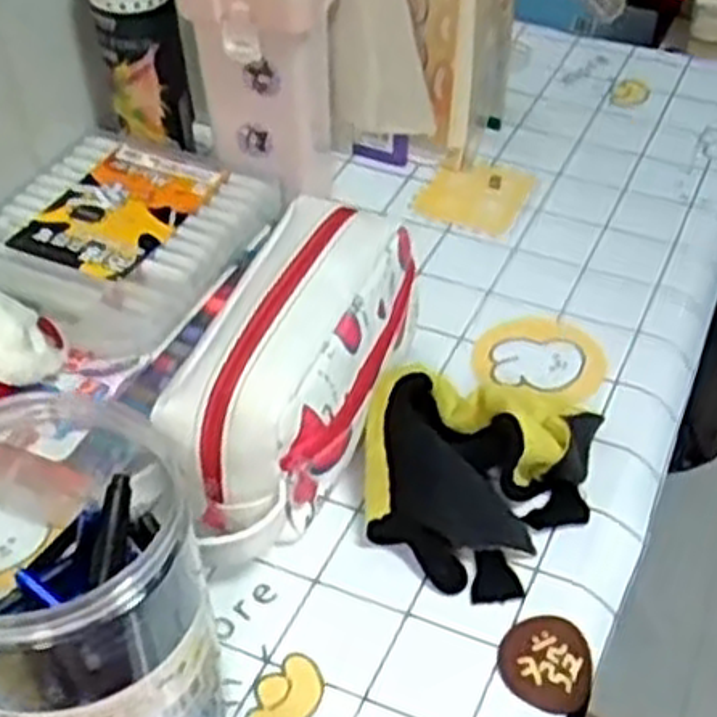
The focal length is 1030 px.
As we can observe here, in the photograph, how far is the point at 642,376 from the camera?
609 millimetres

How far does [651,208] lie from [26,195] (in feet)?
1.378

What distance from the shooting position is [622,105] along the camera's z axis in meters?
0.836

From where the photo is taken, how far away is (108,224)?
63.5 centimetres

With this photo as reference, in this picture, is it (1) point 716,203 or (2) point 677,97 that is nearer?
(1) point 716,203

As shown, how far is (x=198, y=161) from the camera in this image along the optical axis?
0.689 meters

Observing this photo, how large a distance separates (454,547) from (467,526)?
1.3cm

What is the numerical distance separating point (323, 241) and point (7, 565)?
0.752 feet

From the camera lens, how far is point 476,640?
0.477 meters

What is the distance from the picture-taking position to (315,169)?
2.347 ft

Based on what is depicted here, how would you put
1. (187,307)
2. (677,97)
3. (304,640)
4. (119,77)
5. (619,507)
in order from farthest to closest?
(677,97) → (119,77) → (187,307) → (619,507) → (304,640)

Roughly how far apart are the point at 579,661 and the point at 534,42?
0.622 meters

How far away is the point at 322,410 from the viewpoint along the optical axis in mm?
494

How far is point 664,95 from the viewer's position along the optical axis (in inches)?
33.23

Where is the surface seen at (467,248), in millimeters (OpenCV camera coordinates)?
(74, -74, 700)

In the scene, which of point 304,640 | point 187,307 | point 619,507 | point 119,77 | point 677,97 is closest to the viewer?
point 304,640

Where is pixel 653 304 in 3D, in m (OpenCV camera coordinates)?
(0.189, -0.034, 0.653)

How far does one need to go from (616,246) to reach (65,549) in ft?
1.429

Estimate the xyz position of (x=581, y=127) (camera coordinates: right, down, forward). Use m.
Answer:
(0.175, -0.179, 0.812)

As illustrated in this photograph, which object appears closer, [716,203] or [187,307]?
[187,307]

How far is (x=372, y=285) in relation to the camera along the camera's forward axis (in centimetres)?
54.9

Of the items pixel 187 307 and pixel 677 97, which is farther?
pixel 677 97

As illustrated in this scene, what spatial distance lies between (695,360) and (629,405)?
76 millimetres
